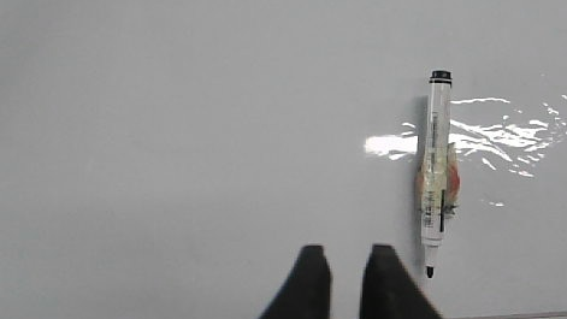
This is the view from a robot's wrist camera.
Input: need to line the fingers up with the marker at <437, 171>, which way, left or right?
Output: right
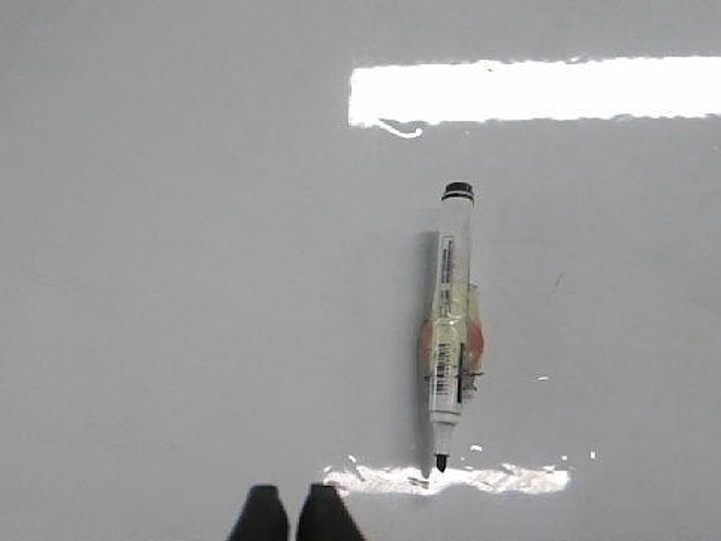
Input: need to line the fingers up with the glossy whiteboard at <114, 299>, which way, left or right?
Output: left
